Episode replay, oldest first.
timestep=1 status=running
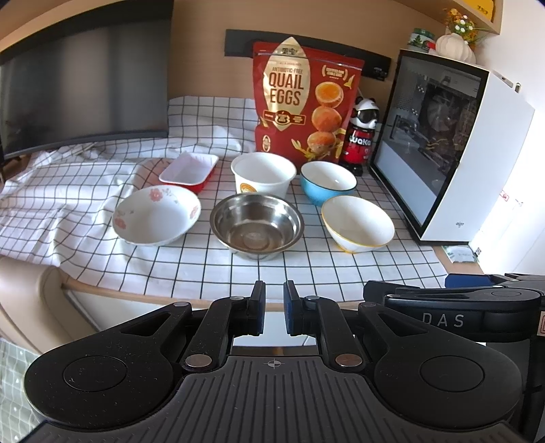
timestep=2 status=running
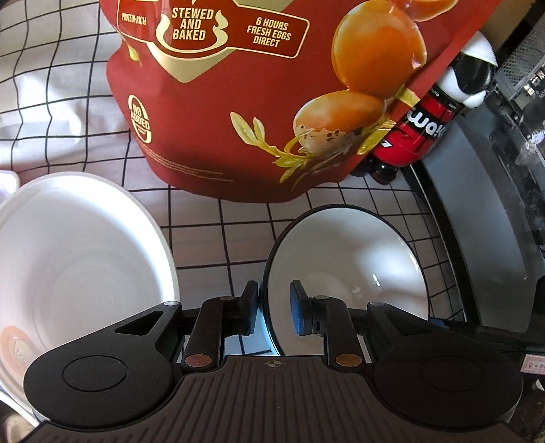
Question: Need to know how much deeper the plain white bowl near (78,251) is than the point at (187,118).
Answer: 2.4 centimetres

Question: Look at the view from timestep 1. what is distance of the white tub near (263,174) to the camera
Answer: 63.2 centimetres

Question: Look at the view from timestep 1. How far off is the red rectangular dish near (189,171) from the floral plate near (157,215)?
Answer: 20.5 centimetres

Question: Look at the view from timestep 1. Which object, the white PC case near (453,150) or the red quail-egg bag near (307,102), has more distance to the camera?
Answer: the red quail-egg bag

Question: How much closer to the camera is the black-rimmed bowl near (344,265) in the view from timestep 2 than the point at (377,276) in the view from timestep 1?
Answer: 27.5 centimetres

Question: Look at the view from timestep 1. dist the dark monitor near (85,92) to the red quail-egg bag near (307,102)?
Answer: 65.2 centimetres

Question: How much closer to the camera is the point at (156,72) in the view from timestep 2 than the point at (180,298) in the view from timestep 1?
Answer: 26.7 centimetres

